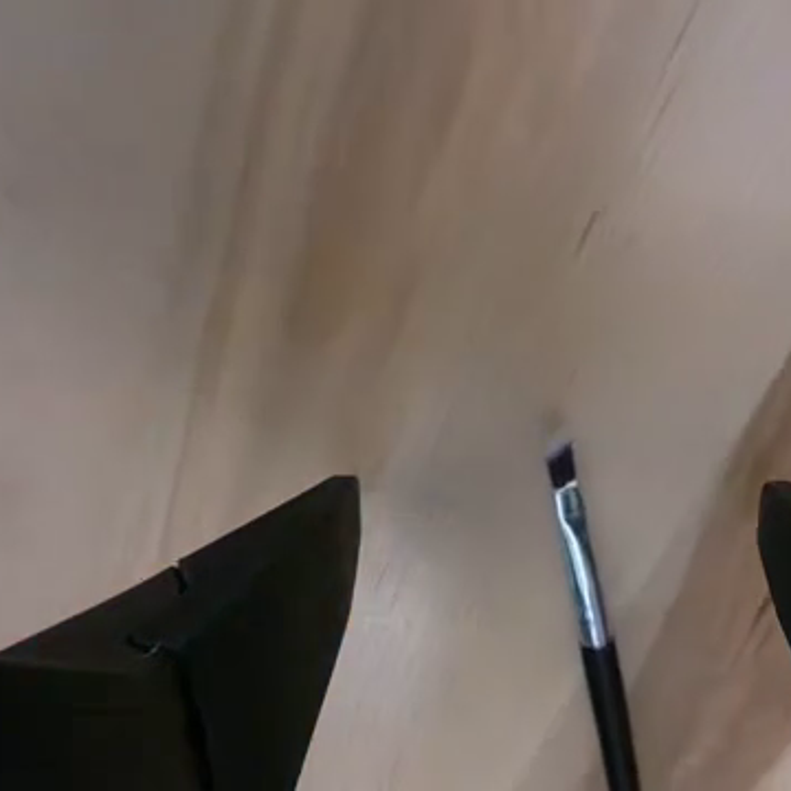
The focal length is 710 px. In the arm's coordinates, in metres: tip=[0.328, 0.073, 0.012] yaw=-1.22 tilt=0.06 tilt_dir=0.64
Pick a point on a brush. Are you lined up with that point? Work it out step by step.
Brush: at (587, 627)
Going straight down, the gripper lands at: (563, 514)
Gap right in the image ≈ 0.005 m
Gap up in the image ≈ -0.023 m
Image right, in the arm's axes = (cos(yaw), sin(yaw)) = (cos(-1.22), sin(-1.22)) = (0.344, -0.939)
Image up, in the arm's axes = (-sin(yaw), cos(yaw)) = (0.939, 0.344)
Move = gap right * image right + gap up * image up = 0.005 * (0.344, -0.939) + (-0.023) * (0.939, 0.344) = (-0.020, -0.013) m
Target = tip + move = (0.328, 0.073) + (-0.020, -0.013) = (0.308, 0.060) m
Distance to move = sqrt((-0.020)^2 + (-0.013)^2) = 0.024 m
Lined up (within 0.02 m)? 0.024 >= 0.02, so no
